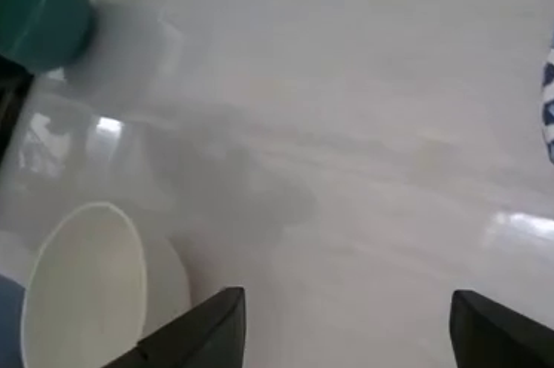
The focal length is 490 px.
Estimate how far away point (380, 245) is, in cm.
31.9
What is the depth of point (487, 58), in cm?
30.6
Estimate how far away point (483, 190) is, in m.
0.287
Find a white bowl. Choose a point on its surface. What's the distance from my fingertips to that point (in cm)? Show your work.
Where the fingertips would meet: at (352, 313), depth ≈ 10.9 cm
White bowl: at (107, 290), depth ≈ 39.0 cm
Forward = object depth − fingertip depth = 39.0 − 10.9 = 28.1 cm
Right of the fingertips ≈ -17.0 cm
Down from the fingertips ≈ 3.0 cm
Straight-line distance = √(forward² + right² + down²) = √(28.1² + (-17.0)² + 3.0²) = 33.0 cm
